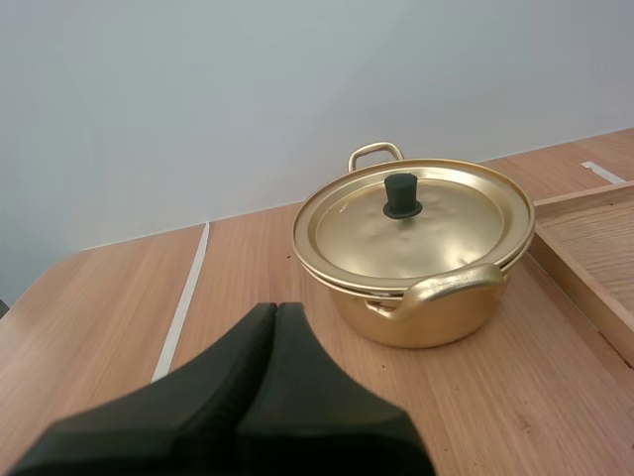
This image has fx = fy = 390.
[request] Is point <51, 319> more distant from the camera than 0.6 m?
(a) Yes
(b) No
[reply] b
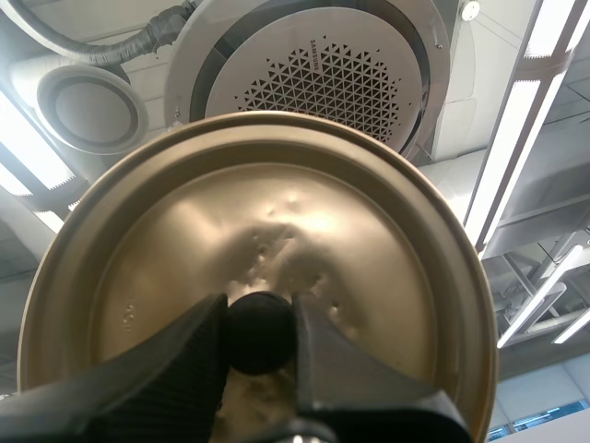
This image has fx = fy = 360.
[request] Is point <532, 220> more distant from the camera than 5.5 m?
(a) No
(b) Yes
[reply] a
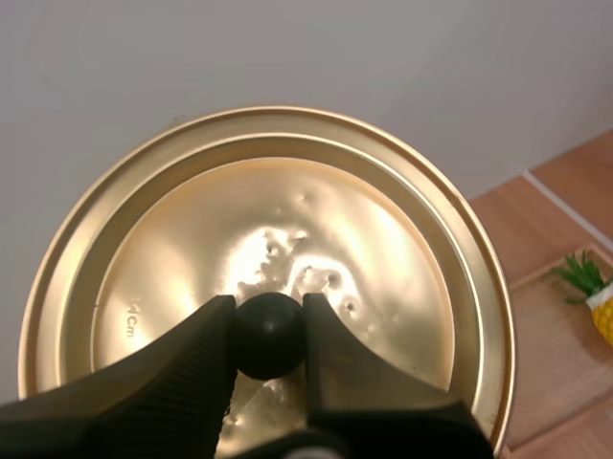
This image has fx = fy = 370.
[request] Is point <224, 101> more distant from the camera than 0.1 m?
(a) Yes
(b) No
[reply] a
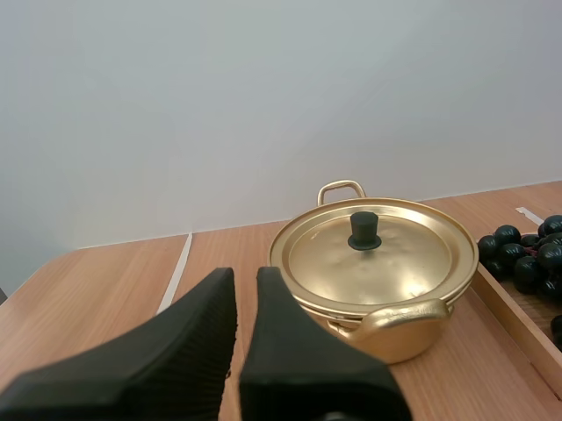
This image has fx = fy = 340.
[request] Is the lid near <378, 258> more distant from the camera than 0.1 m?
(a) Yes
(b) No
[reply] a
